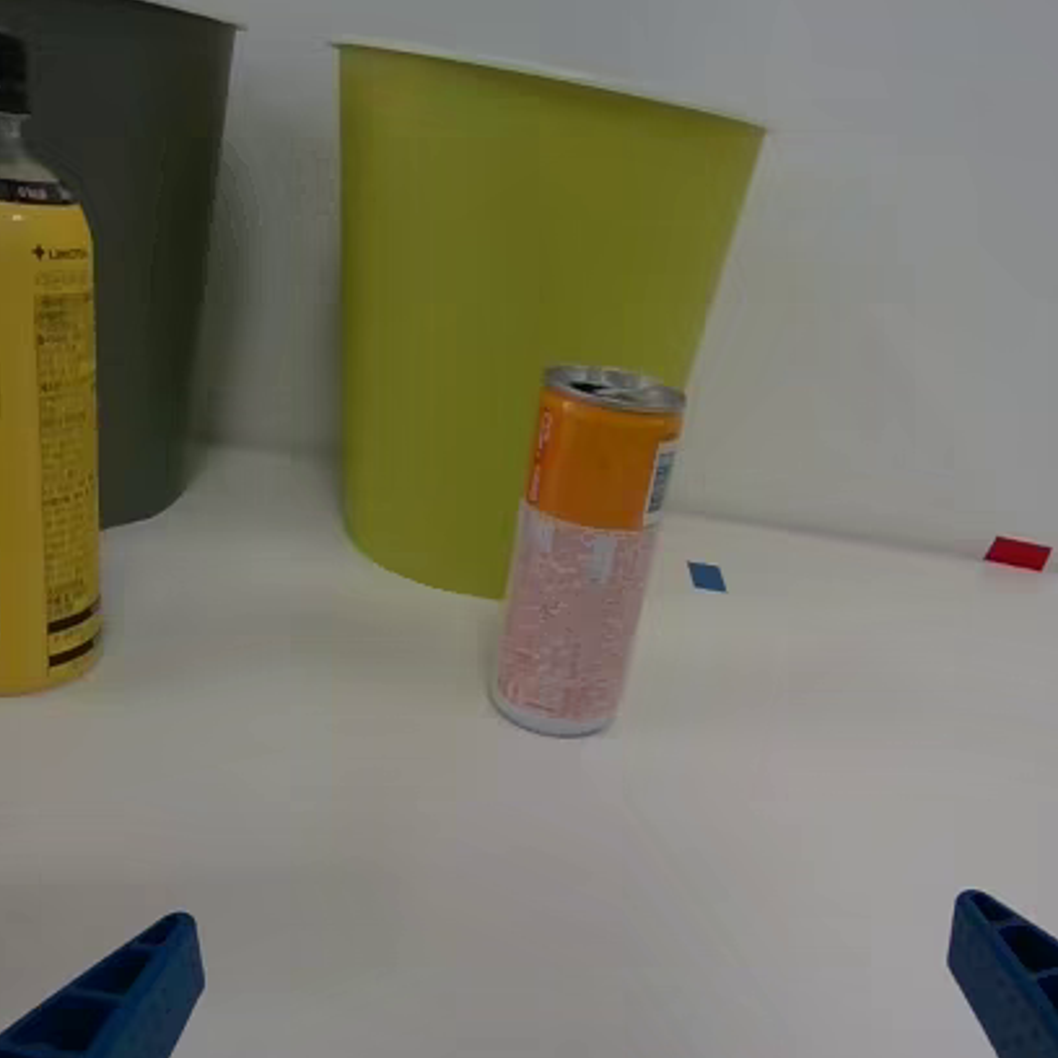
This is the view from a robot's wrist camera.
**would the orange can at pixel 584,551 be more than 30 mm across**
yep

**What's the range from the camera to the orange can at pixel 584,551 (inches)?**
approximately 14.1 in

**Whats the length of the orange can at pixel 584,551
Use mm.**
approximately 140 mm

